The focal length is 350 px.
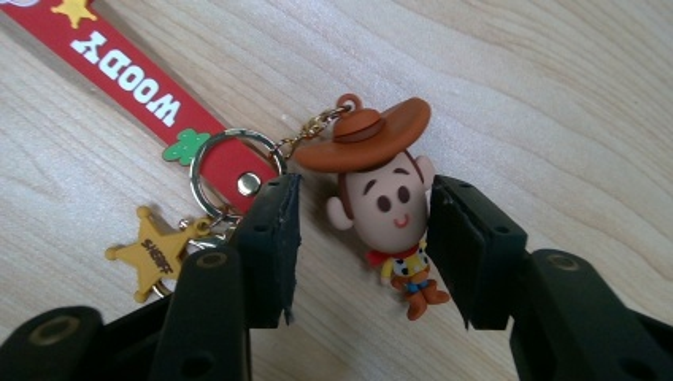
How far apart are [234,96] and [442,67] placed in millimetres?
74

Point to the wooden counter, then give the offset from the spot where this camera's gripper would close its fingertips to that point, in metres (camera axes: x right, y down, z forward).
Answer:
(556,88), offset (0.076, -0.046, 0.019)

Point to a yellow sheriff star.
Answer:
(154, 253)

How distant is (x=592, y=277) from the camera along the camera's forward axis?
0.204 ft

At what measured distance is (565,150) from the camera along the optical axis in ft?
0.436

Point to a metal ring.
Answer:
[237, 175]

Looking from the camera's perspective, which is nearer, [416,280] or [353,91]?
[416,280]

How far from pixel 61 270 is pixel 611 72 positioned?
0.210 m

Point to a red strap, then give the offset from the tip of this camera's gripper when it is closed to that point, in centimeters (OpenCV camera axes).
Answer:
[135,84], offset (-6.9, -3.8, -1.0)

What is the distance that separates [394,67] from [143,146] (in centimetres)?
8.8

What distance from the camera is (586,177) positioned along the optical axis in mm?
135

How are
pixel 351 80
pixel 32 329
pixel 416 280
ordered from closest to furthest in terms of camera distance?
pixel 32 329 < pixel 416 280 < pixel 351 80

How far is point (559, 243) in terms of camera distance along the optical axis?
0.439 ft

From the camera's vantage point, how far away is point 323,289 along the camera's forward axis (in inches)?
4.75

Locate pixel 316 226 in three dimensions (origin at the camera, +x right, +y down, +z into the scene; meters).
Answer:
(-0.007, 0.012, 0.120)

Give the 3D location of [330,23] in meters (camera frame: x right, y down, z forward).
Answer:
(-0.002, -0.057, 0.118)

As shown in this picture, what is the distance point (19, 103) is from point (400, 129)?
115 millimetres

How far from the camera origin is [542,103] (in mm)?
131

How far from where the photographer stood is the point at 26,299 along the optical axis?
0.350ft

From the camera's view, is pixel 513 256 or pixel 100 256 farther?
pixel 100 256

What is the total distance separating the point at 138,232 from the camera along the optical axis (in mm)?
107
